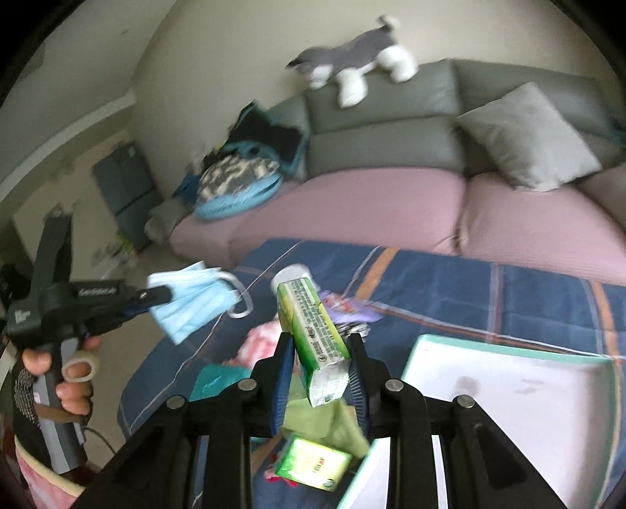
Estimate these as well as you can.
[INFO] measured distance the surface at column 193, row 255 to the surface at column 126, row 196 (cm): 311.0
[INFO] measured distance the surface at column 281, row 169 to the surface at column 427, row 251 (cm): 90.4
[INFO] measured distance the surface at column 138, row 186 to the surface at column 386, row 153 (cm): 390.0
